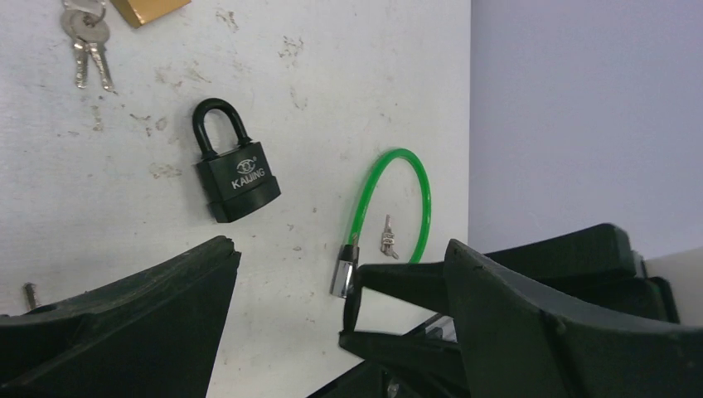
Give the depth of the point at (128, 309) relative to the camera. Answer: Roughly 7.9 centimetres.
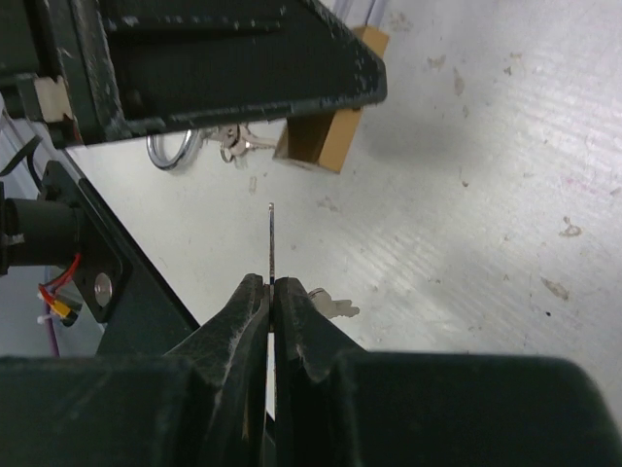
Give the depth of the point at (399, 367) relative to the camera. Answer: Roughly 3.4 centimetres.
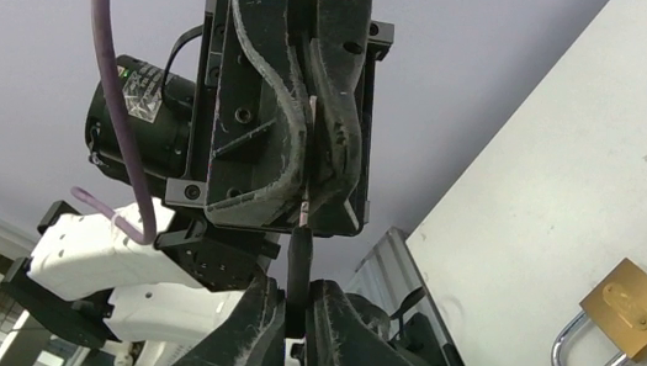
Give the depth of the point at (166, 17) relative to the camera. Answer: Roughly 63.8 centimetres.
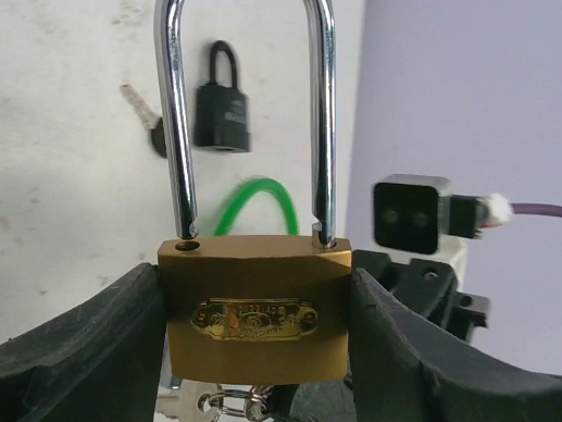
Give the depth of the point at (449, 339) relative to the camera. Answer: Roughly 8.9 centimetres.
